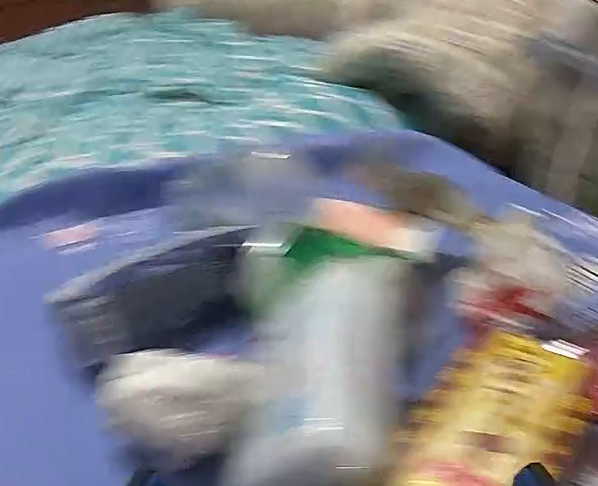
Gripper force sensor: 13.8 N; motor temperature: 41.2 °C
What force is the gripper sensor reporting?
The gripper force sensor is reporting 13.8 N.
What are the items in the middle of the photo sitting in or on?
A blue plastic bin or tray
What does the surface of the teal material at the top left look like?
It is mottled with lighter, whitish streaks, though motion blur hides the exact pattern.
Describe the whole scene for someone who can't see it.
The photo is badly blurred by motion and shows a blue plastic container holding a jumble of items, including a pale whitish object with green near its top, a dark grey item, a white wad and a yellow patterned package. Behind the container are a teal mottled fabric and some beige, soft-looking material.
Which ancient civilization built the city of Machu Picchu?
Machu Picchu was built by the Inca in the fifteenth century.
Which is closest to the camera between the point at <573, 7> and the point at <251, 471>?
the point at <251, 471>
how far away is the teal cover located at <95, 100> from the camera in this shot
131.7 centimeters
